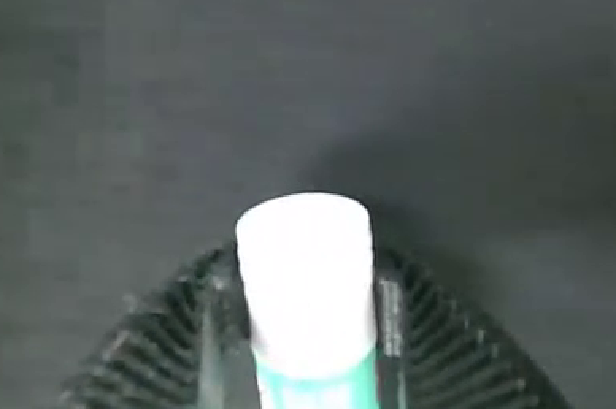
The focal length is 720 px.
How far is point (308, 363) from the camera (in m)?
0.120
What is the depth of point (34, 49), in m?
0.124
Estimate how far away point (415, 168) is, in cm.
13.0
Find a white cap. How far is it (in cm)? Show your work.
Position in the image: (304, 241)
Edges: (302, 193), (309, 376)
Size in pixels = √((309 − 302)² + (376 − 193)²) = 183 px
Physical size ≈ 3.1 cm
Depth = focal length × physical size ÷ size in pixels = 720 × 3.1 ÷ 183 = 12.2 cm
